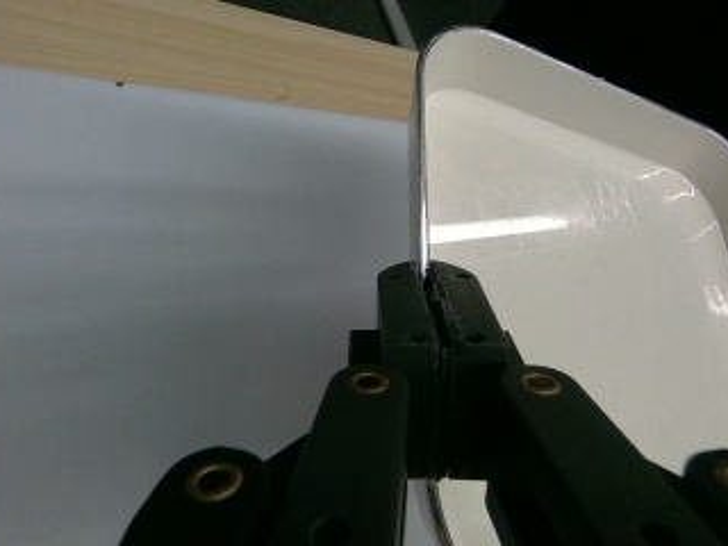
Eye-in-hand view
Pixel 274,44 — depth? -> 0.309 m
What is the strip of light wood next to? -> It runs along the edge of the pale surface, next to a corner of the white tray.
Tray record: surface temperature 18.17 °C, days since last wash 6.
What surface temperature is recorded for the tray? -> The tray's recorded surface temperature is 18.17 °C.
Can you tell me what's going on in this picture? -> A black gripper is closed on the edge of a shiny white tray with a metallic-looking rim, above a pale surface bordered by a strip of light wood.
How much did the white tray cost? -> Can't tell from the photo.
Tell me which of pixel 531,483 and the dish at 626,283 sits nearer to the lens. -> pixel 531,483
